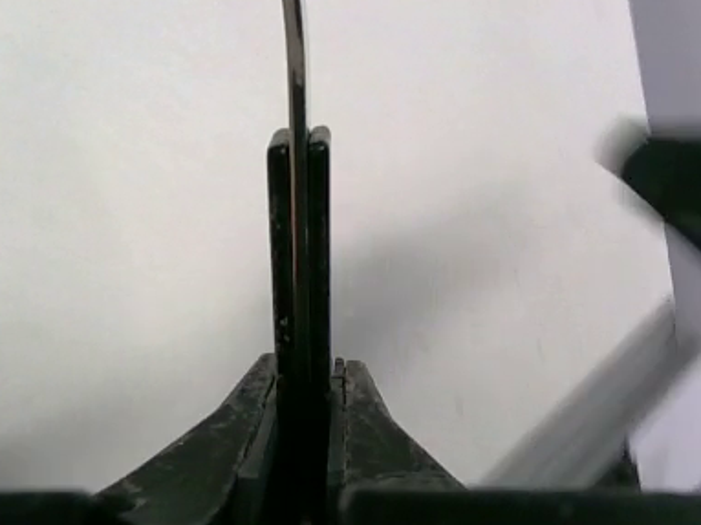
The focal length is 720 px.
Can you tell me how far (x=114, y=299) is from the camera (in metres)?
0.271

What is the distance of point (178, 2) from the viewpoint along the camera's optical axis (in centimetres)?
29.3

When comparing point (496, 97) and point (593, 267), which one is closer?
point (496, 97)

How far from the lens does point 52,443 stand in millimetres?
253

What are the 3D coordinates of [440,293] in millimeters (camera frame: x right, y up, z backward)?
(50, -18, -405)

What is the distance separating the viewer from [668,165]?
13.0cm

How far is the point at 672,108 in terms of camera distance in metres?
0.638

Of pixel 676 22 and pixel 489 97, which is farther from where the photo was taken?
pixel 676 22

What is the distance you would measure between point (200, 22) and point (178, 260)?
0.325 ft

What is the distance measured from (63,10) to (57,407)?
143 mm

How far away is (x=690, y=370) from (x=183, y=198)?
1.728 feet

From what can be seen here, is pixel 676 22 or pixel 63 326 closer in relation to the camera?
pixel 63 326

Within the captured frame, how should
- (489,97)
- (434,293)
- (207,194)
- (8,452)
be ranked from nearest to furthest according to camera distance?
(8,452)
(207,194)
(434,293)
(489,97)

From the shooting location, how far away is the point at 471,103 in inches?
16.82

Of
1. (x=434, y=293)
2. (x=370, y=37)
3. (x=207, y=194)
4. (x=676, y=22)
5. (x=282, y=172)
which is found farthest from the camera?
(x=676, y=22)

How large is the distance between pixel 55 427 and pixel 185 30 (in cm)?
16.4

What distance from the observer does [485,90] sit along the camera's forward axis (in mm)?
438

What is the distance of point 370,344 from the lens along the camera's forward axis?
0.366 m

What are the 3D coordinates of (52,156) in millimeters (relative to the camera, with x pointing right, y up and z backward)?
(-107, 38, -256)

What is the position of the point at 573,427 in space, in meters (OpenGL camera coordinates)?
(0.159, -0.118, -0.509)

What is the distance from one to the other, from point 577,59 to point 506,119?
0.343 ft

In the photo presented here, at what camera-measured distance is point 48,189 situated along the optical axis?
0.835 ft

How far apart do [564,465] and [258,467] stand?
0.457m
